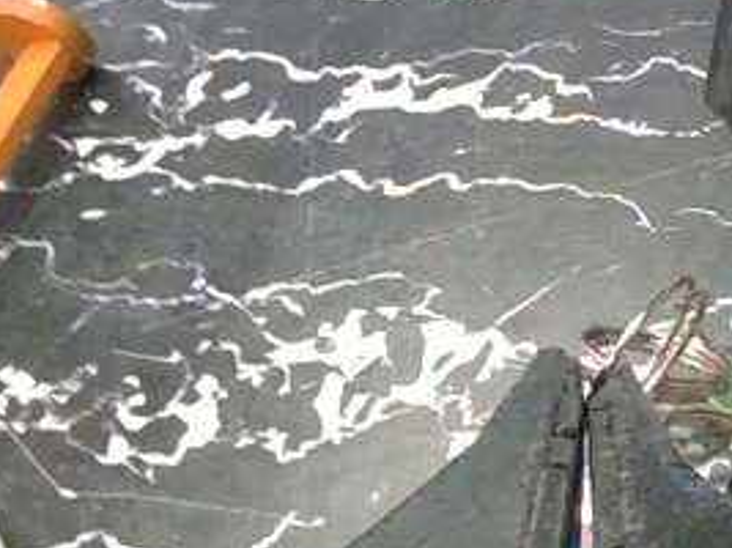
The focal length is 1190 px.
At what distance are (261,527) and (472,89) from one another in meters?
0.160

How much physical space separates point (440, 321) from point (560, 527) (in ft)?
0.884

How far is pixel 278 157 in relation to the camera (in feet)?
1.426

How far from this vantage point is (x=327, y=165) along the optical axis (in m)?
0.420

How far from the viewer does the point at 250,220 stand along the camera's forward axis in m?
0.423

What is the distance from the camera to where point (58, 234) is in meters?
0.469

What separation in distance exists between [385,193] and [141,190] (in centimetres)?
10.7

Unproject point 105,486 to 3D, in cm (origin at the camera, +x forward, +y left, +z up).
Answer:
(38.8, 7.7, -6.5)

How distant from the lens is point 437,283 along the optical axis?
367mm

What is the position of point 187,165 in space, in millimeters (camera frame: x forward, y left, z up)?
(457, 63, 40)

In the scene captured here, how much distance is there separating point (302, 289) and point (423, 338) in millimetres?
53

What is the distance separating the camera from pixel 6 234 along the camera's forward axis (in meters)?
0.485

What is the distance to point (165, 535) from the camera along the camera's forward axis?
14.37 inches

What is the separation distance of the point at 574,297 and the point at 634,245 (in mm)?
23

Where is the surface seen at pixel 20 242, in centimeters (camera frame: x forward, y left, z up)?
(47.7, 12.6, 1.2)

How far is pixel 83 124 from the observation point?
502 millimetres

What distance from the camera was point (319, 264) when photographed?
39.6 cm

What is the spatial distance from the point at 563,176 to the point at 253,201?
117 millimetres
